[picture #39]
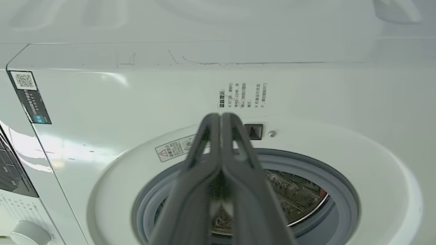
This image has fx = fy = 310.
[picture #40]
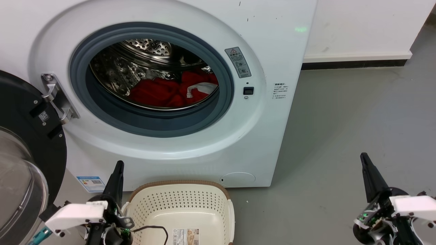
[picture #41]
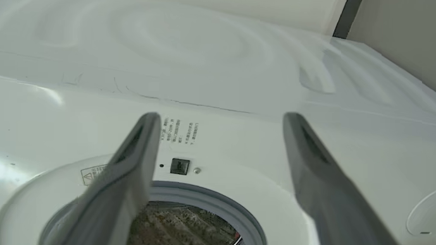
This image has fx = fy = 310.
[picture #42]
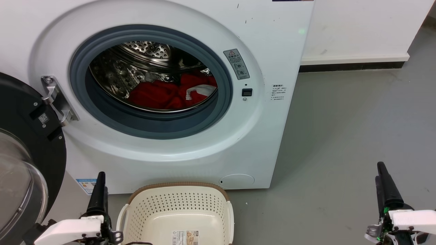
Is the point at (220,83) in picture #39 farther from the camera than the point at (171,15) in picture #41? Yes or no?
No.
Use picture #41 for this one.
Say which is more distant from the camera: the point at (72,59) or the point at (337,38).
The point at (337,38).
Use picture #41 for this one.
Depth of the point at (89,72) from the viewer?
33.8 centimeters.
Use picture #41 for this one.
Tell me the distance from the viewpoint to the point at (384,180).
42.5 centimeters.
